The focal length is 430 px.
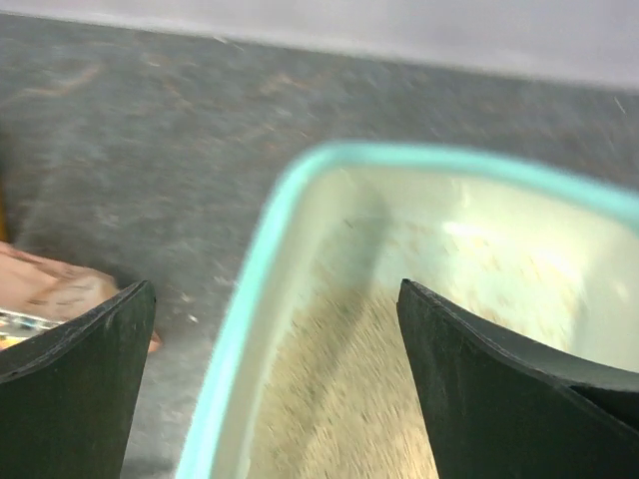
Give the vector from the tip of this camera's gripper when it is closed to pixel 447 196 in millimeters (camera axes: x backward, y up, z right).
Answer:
(-254, 57, 131)

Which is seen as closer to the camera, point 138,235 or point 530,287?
point 530,287

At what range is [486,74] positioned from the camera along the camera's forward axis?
489 mm

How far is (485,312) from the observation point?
42.5cm

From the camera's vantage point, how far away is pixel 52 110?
57.2 cm

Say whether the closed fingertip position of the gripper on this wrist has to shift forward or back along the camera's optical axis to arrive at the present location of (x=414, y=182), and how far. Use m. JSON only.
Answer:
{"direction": "forward", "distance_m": 0.231}

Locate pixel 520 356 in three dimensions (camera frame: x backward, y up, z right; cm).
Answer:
(-8.6, -2.3, 3.9)

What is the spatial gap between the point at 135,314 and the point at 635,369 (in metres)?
0.360

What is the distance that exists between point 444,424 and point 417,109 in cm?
43.2

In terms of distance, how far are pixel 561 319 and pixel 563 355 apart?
375 mm

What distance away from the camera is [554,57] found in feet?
1.530

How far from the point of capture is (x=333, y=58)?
1.714ft

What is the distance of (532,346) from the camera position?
0.093 m

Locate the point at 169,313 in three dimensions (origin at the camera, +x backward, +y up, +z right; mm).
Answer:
(-476, -85, -171)

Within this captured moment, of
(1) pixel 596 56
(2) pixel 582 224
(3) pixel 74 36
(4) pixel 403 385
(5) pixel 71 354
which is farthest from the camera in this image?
(3) pixel 74 36

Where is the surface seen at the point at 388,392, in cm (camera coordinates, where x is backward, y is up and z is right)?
(-41.2, -14.5, 6.5)

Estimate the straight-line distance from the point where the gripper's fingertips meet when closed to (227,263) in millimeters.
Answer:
344

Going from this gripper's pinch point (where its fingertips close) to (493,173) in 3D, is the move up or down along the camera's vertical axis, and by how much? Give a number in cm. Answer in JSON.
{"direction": "up", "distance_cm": 6.7}

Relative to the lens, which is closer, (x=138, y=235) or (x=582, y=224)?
(x=582, y=224)

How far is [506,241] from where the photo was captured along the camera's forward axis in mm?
437

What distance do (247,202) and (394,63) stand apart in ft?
0.773

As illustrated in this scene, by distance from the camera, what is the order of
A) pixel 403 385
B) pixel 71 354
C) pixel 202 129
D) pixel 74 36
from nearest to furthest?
pixel 71 354 < pixel 403 385 < pixel 202 129 < pixel 74 36

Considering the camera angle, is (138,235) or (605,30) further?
(138,235)

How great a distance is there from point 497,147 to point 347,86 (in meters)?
0.180

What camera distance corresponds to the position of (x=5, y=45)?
616 millimetres

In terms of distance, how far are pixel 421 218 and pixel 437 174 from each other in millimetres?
108

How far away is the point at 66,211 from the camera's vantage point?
1.738 feet
